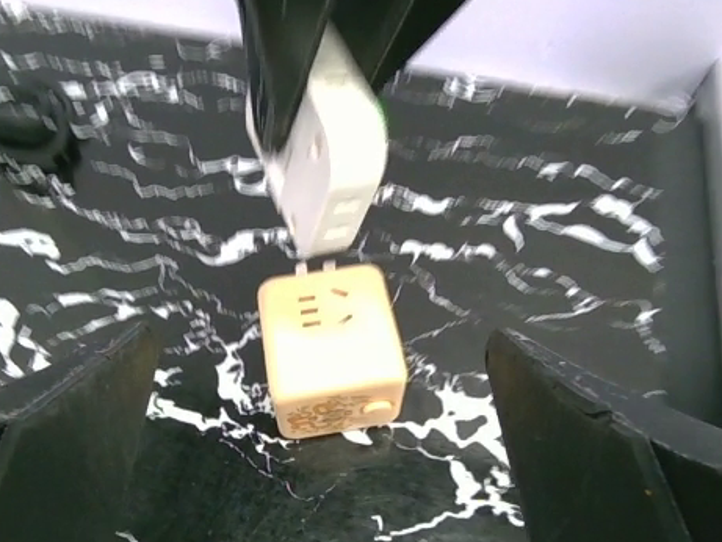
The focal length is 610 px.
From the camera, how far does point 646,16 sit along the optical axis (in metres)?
0.431

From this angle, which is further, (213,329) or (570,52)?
(570,52)

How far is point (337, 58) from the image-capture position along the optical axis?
0.558 ft

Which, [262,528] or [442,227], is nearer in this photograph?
[262,528]

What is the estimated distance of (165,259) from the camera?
0.343 metres

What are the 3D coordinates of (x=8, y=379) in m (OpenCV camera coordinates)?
(-0.179, 0.055, 0.299)

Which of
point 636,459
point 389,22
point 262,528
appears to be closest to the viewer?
point 636,459

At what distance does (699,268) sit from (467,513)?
0.677ft

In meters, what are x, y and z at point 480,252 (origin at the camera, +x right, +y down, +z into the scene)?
(0.067, -0.010, 0.351)

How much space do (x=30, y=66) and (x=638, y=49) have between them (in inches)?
17.50

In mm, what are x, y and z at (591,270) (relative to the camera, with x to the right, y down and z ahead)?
(128, 0, 347)

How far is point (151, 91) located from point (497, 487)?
13.26 inches

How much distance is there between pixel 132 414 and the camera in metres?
0.131

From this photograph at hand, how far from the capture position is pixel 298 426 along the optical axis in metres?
0.272

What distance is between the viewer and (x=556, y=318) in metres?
0.329

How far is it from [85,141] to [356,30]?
28.8 cm

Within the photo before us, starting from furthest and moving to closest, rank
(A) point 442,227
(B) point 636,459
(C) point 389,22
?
(A) point 442,227
(C) point 389,22
(B) point 636,459

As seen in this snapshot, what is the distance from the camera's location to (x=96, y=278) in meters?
0.334

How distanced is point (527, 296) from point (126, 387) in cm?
25.3

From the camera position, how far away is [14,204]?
36.2 centimetres

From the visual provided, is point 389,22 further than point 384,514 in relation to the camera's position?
No

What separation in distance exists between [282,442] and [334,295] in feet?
0.257

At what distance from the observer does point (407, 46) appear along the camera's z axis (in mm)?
167
